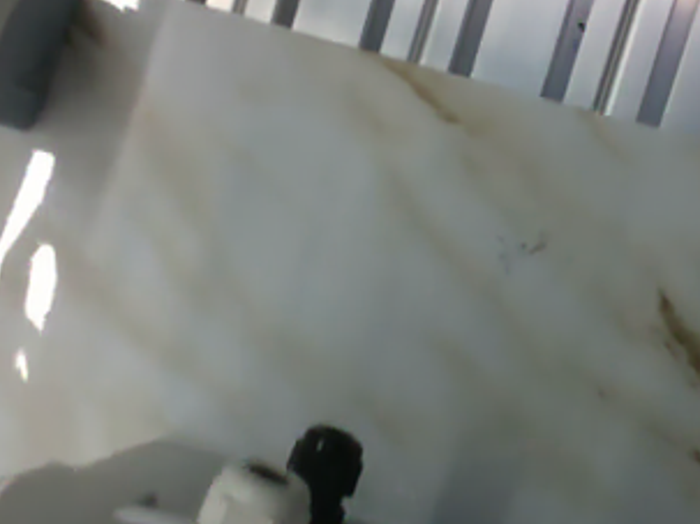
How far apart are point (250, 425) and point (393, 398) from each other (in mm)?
63

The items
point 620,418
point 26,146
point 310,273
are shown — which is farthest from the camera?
point 26,146

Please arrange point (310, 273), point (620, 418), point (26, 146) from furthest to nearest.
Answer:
1. point (26, 146)
2. point (310, 273)
3. point (620, 418)

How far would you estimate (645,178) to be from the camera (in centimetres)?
41.5

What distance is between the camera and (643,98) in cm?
41.8

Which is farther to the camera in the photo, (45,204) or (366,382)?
(45,204)

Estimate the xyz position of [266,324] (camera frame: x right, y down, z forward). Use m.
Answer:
(-0.035, 0.027, 0.448)

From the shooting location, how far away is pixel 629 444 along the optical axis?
41.3cm

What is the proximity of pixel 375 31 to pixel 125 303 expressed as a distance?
16.0 centimetres

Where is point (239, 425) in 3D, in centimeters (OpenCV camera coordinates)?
(-4.7, 7.0, 44.9)

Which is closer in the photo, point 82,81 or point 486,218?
point 486,218

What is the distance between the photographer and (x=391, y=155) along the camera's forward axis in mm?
438

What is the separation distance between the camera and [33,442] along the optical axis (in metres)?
0.47

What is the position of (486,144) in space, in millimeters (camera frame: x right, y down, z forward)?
(57, -49, 429)

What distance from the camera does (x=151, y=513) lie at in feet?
1.08

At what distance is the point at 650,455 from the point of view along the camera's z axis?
0.41m

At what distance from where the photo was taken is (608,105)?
42.1 cm

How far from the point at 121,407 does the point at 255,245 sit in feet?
0.30

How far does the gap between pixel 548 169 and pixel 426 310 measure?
77 millimetres

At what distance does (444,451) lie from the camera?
0.43 meters

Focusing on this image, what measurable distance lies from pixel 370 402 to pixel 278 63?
0.492ft

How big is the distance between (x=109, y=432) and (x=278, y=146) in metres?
0.14

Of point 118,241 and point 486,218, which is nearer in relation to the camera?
point 486,218
